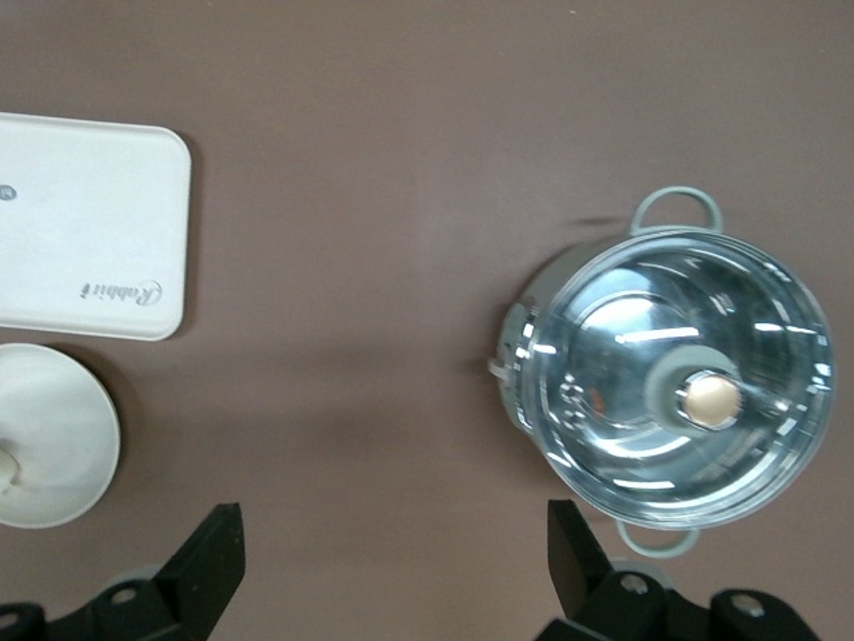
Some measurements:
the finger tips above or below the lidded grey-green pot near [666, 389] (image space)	below
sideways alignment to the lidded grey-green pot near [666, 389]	18.3 centimetres to the right
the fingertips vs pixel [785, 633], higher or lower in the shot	higher
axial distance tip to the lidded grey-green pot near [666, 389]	20.4 centimetres
